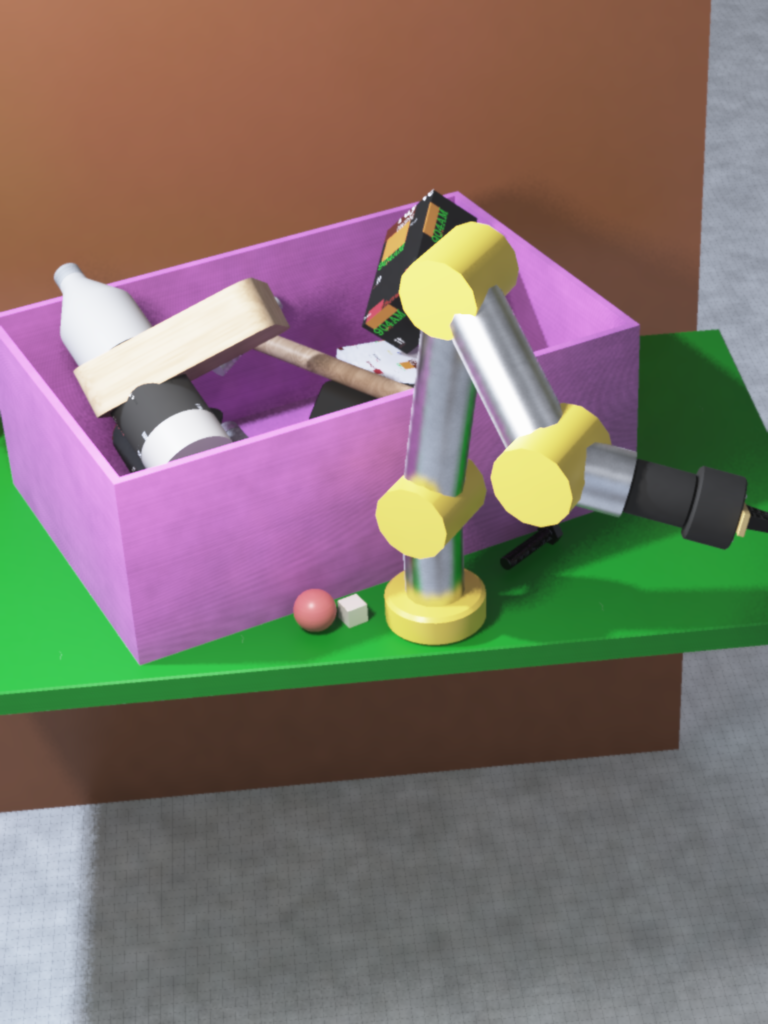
The scene depth at the bolt @ column 532, row 545 is 2.2 m.
When pixel column 351, row 136 and the bin @ column 185, row 344 are compared by distance to the camera, the closer is the bin @ column 185, row 344.
Seen from the camera, of pixel column 549, row 474 and the block @ column 352, row 610 the further one is the block @ column 352, row 610.
Looking at the ball @ column 314, row 610 and pixel column 456, row 1006, the camera sits closer to the ball @ column 314, row 610.
